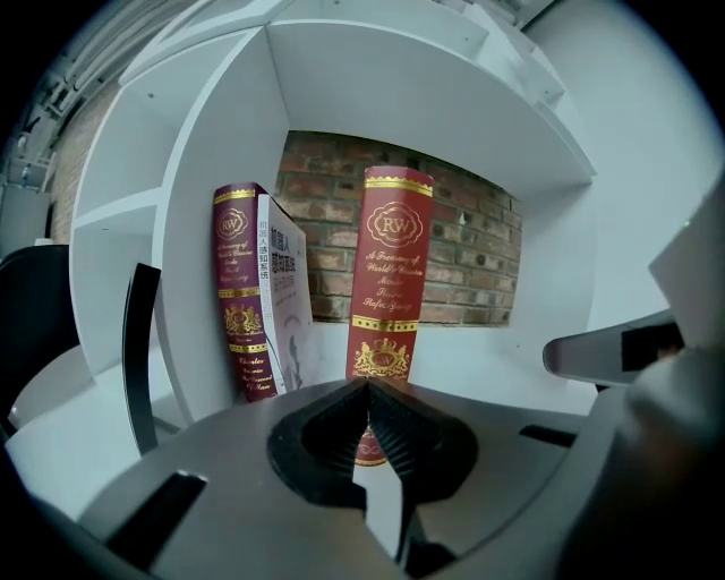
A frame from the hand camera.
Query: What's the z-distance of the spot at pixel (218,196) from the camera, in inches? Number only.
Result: 5.1
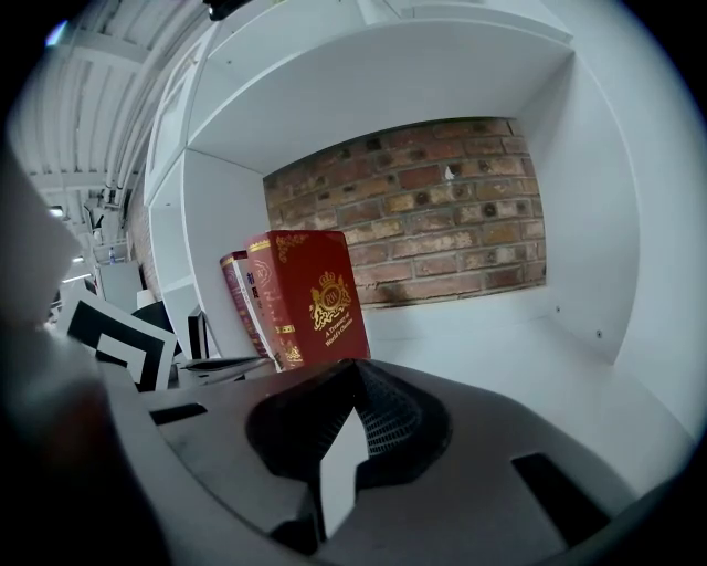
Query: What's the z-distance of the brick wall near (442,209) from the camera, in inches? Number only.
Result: 15.0
